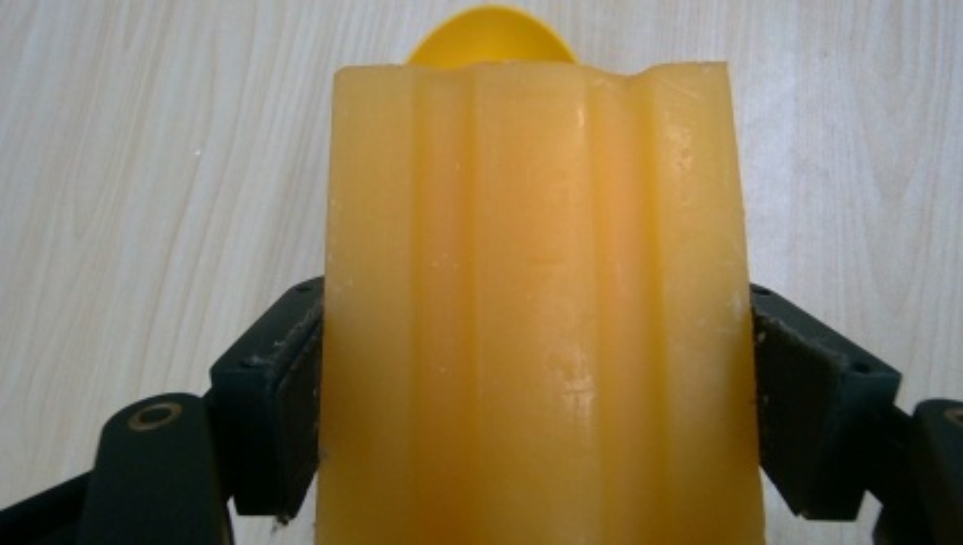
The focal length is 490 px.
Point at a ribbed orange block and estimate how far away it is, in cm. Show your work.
Position in the image: (534, 316)
Opposite edges: (325, 303), (748, 303)
Size in pixels = 748 - 325 = 423 px
True size ≈ 6.6 cm
Distance = focal length × true size / size in pixels = 490 × 6.6 / 423 = 7.6 cm
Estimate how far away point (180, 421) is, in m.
0.062
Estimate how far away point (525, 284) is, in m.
0.074
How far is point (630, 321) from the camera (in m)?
0.075
